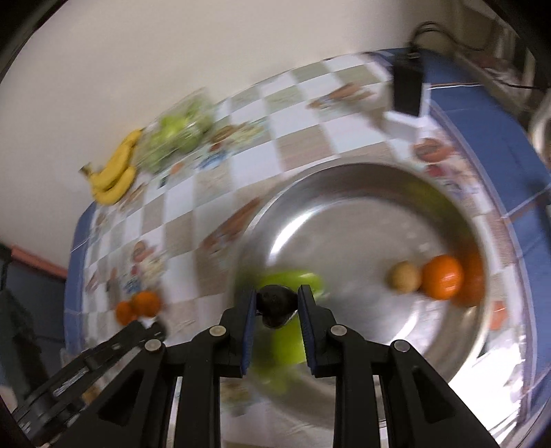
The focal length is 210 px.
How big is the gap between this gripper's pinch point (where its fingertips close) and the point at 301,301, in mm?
28

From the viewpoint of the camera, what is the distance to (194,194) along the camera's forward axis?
0.932 feet

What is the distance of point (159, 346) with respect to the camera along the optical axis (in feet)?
0.207

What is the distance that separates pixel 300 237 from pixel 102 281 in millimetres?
426

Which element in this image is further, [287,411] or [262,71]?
[262,71]

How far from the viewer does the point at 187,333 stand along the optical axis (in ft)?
0.716

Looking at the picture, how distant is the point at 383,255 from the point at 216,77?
1.355 feet

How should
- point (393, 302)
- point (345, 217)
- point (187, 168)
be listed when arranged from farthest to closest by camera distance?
point (187, 168), point (345, 217), point (393, 302)

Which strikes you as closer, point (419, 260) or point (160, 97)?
point (419, 260)

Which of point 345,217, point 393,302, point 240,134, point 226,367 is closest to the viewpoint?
point 226,367

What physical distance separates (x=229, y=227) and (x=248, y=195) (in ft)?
0.143

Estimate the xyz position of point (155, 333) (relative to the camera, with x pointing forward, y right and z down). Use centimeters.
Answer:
(21.2, -14.8, 12.0)

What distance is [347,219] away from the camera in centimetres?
19.2

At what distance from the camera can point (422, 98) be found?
0.449ft

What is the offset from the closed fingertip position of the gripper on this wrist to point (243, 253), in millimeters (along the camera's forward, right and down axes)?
(62, -30, -21)

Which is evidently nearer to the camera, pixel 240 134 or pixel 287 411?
pixel 287 411

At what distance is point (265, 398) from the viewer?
5.30 inches

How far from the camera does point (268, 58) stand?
0.291m

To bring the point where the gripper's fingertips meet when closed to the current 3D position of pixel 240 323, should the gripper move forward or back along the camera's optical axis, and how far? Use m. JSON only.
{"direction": "back", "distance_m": 0.044}

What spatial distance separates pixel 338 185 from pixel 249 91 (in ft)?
0.957

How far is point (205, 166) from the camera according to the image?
29.5cm

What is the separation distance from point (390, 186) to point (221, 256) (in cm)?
19.1

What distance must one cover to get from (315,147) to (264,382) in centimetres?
25.0

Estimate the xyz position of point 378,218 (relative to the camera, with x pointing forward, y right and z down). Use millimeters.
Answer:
(180, 97, -17)

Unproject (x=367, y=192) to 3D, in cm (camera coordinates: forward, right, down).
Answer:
(18.5, 8.9, -4.2)

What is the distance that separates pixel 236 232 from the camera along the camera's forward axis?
0.773ft

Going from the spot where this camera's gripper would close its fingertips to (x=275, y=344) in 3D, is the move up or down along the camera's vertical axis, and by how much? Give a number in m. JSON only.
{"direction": "down", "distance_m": 0.050}
